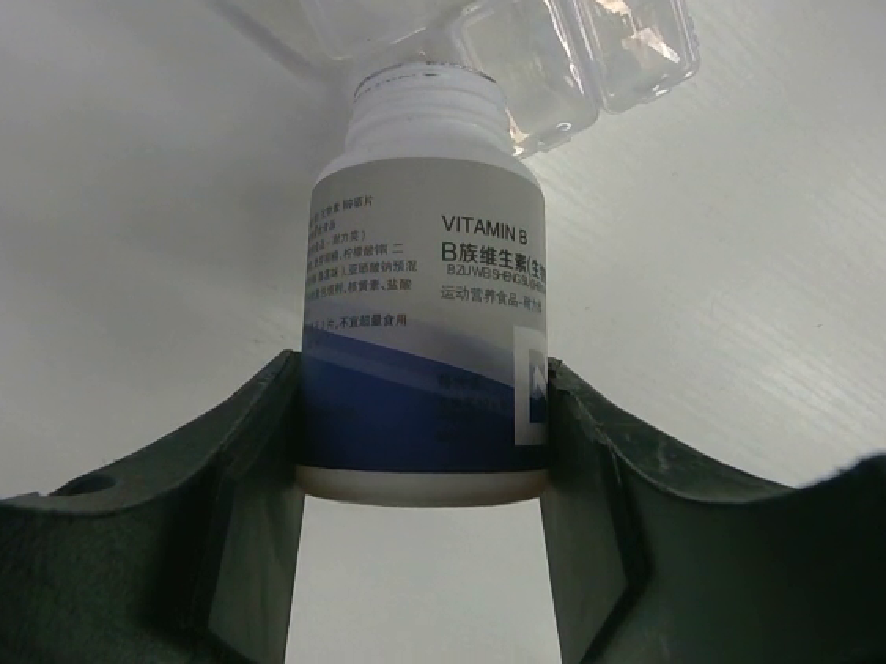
How much is the width of the bottle? Report lengths in centimeters.
=> 4.5 cm.
From the camera, how far is the bottle? Report lengths in centimeters.
=> 10.5 cm.
how long the bottle is? Report lengths in centimeters.
=> 8.3 cm.
